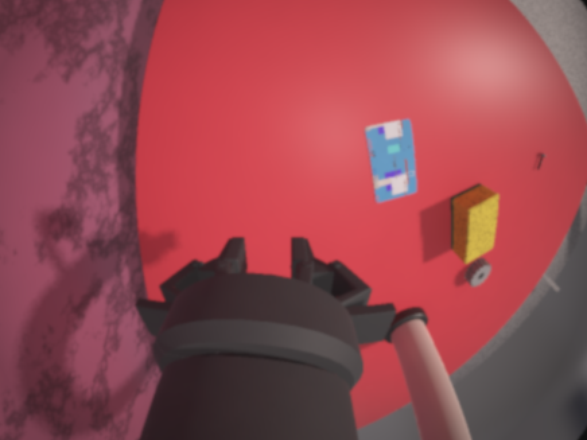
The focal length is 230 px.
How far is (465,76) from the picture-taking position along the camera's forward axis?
178 millimetres

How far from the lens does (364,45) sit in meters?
0.169

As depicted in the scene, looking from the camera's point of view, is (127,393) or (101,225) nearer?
(101,225)

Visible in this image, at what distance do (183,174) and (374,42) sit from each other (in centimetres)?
23.8

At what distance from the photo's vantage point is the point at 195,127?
7.87 inches

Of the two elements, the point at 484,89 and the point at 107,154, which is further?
the point at 107,154

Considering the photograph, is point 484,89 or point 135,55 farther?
point 135,55

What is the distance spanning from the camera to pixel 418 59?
0.174 meters

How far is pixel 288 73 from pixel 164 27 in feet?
0.453

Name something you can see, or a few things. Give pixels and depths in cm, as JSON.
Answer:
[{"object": "sponge", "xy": [473, 222], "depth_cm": 22.3}, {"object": "card", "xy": [392, 159], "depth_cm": 22.5}, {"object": "gear", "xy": [475, 269], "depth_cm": 29.7}]

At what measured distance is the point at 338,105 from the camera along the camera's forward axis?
19.9 cm

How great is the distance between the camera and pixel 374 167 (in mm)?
229

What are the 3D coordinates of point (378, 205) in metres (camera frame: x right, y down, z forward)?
(0.098, -0.017, 0.251)

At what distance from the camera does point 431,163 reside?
229mm

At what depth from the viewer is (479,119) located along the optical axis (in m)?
0.202

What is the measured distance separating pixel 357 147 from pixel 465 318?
48.3cm

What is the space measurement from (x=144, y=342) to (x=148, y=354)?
0.070 meters

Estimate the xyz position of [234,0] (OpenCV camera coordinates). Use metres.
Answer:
(-0.051, -0.206, 0.141)
